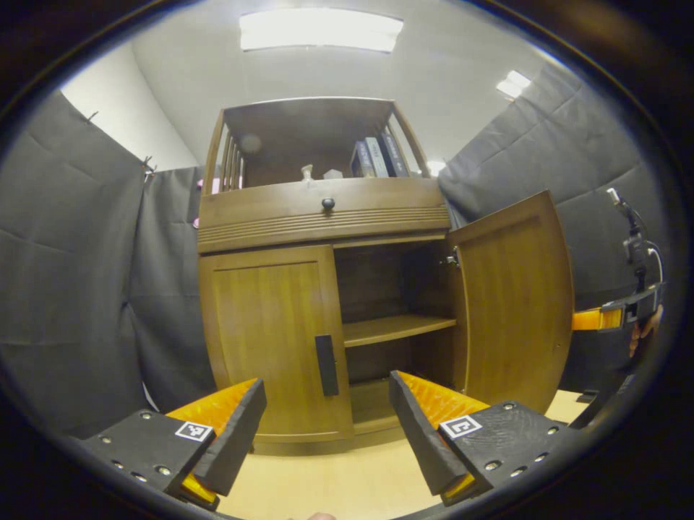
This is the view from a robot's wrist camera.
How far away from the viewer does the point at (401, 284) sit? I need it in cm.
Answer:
82.2 centimetres
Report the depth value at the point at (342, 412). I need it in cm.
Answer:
41.5 centimetres
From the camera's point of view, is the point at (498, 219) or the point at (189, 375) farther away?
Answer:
the point at (189, 375)
